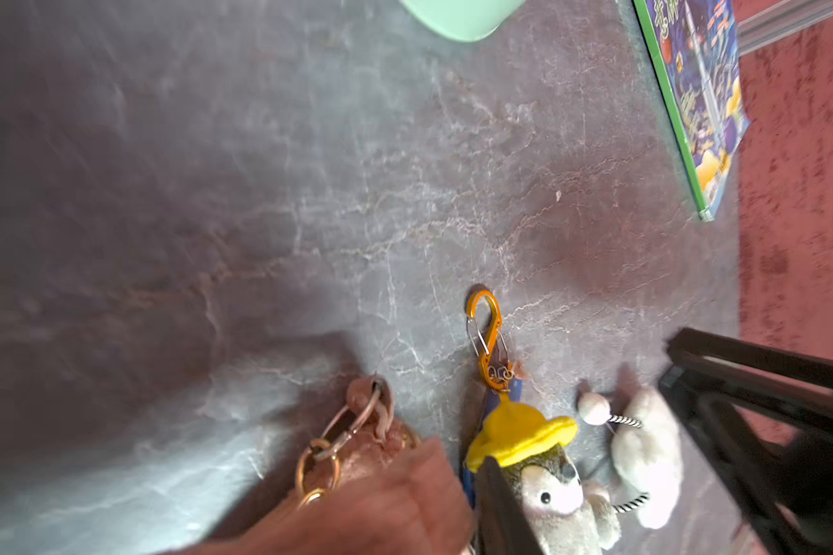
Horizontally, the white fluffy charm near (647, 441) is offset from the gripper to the right.
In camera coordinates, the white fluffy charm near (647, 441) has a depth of twenty-five centimetres.
